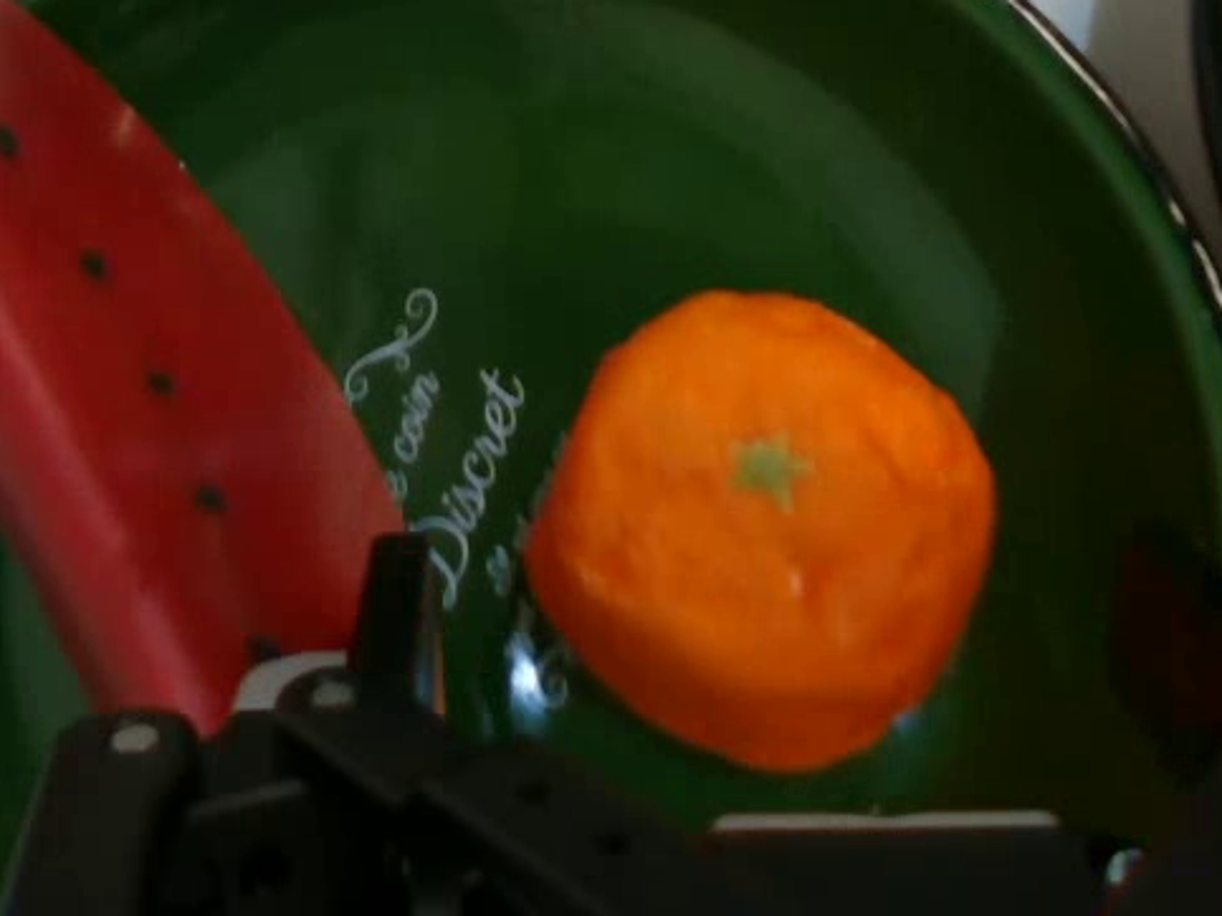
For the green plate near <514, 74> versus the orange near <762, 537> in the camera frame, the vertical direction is up.
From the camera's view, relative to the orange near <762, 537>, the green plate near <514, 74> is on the left.
